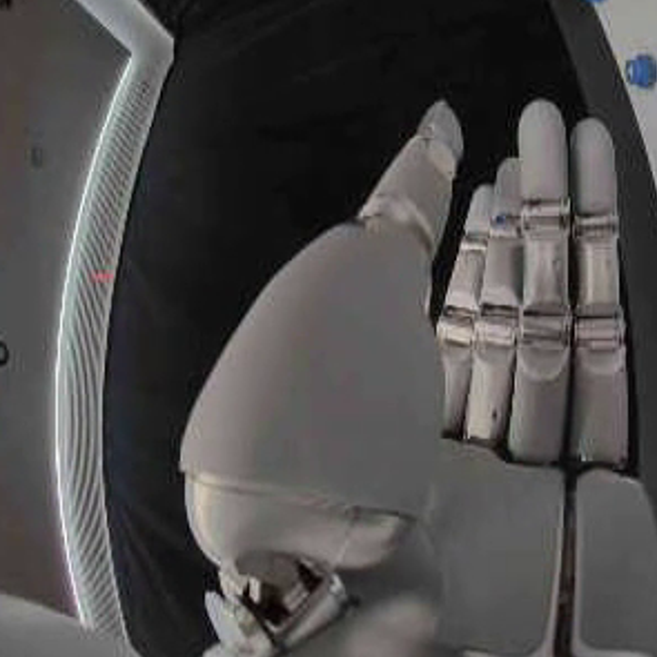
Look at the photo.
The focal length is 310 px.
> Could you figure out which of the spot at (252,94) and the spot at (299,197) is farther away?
The spot at (252,94).
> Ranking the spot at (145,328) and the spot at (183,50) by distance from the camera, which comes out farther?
The spot at (183,50).
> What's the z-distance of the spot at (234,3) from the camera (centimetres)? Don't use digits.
One hundred nine centimetres.
